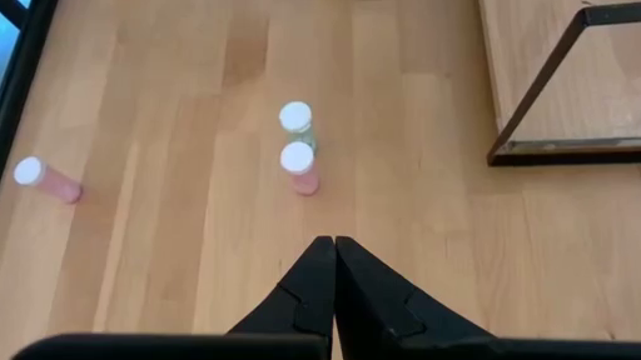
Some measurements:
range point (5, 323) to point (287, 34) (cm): 40.3
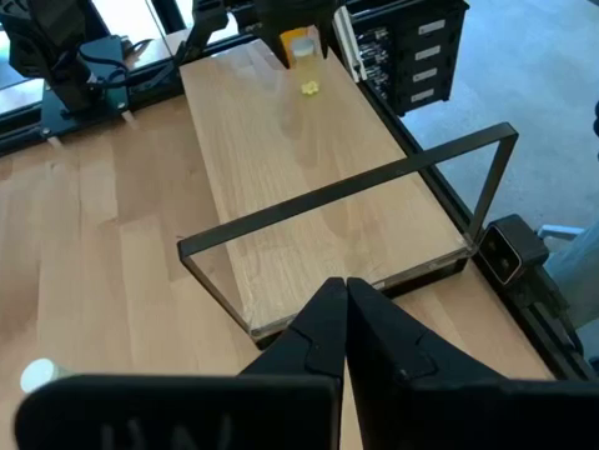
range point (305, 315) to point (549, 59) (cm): 214.8
